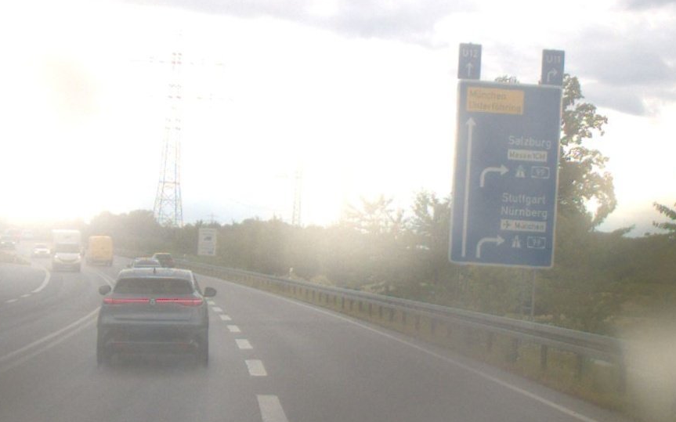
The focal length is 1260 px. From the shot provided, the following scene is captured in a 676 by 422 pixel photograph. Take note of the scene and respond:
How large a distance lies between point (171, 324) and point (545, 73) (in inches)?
707

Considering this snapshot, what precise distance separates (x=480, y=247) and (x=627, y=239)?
8096mm

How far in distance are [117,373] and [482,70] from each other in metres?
17.6

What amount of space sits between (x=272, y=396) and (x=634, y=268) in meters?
19.7

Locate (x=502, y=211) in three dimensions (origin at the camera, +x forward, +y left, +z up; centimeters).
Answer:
(3348, -432, -3)

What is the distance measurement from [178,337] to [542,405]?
6052 mm

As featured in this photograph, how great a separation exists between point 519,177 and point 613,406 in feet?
61.9

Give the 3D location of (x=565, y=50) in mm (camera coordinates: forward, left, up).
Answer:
(33962, -6020, 4032)

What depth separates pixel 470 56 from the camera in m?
33.5

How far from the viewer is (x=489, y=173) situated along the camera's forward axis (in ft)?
110

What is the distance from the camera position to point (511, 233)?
3350cm

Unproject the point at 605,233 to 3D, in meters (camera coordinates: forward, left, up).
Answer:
(33.32, -6.97, -0.58)

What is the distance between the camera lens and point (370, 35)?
3350 cm

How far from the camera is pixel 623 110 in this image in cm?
3322

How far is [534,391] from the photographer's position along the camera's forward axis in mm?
16452

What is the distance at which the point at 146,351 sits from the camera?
727 inches

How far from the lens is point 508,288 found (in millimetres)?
48130

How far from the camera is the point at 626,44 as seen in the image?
33.2 meters
